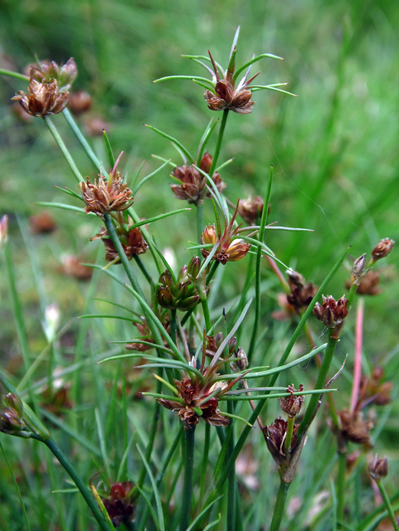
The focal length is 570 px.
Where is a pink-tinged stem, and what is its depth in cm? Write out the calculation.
Pixel: (358, 353)
Edges: (352, 410), (361, 297)
Size in the image = √((361 - 352)² + (410 - 297)²) = 113 px
True size ≈ 2.5 cm
Distance = focal length × true size / size in the image = 570 × 2.5 / 113 = 12.6 cm
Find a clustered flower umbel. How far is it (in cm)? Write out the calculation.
Pixel: (281, 427)
Edges: (277, 468), (300, 384)
Size in the image = √((300 - 277)² + (468 - 384)²) = 87 px
True size ≈ 1.3 cm
Distance = focal length × true size / size in the image = 570 × 1.3 / 87 = 8.5 cm
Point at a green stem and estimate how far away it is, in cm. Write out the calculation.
Pixel: (258, 269)
Edges: (250, 361), (271, 167)
Size in the image = √((271 - 250)² + (361 - 167)²) = 195 px
True size ≈ 3.2 cm
Distance = focal length × true size / size in the image = 570 × 3.2 / 195 = 9.4 cm
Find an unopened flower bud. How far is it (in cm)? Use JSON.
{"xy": [358, 270], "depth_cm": 8.9}
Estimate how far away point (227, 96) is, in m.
0.086
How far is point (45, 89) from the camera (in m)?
0.089
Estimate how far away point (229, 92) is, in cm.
8.6
